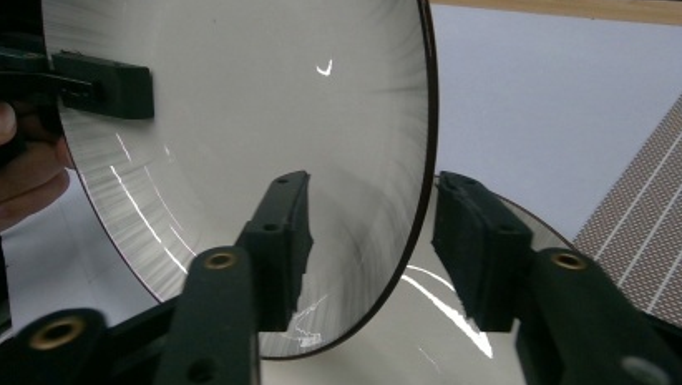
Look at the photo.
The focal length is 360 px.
From the viewpoint of this photo, the surface at x=201, y=236 is 6.8in away.
From the lens, the surface at x=599, y=191 is about 7.7in away.
From the lens, the surface at x=274, y=287 is about 2.9in away.
The surface at x=274, y=287 lies at a distance from the surface at x=241, y=120 of about 3.8in.
